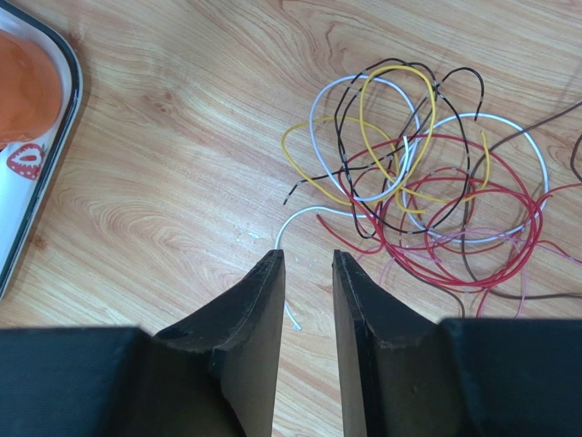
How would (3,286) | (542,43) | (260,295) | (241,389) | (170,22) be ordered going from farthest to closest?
(3,286)
(170,22)
(542,43)
(260,295)
(241,389)

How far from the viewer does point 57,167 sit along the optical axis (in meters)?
0.34

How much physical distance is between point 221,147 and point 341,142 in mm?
91

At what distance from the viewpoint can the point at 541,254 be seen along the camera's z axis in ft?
0.85

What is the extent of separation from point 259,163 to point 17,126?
0.18 meters

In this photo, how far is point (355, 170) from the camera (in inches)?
11.03

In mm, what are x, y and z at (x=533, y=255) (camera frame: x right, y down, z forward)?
(168, 26, 261)

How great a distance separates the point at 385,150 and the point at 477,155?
6.2cm

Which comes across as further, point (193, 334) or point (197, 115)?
point (197, 115)

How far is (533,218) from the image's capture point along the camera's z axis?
0.25 meters

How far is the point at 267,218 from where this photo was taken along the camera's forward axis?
0.30 metres

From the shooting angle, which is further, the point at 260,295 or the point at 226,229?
the point at 226,229

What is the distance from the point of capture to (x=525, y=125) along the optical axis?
0.25 m

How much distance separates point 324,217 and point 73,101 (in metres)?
0.21

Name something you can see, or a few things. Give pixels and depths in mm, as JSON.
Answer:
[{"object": "strawberry-patterned tray", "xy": [7, 209], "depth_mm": 348}, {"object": "wooden tabletop", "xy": [198, 109], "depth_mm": 300}]

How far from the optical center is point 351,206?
0.28 m

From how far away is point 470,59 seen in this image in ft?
0.83

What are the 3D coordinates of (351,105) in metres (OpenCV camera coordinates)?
(0.043, -0.080, 0.275)
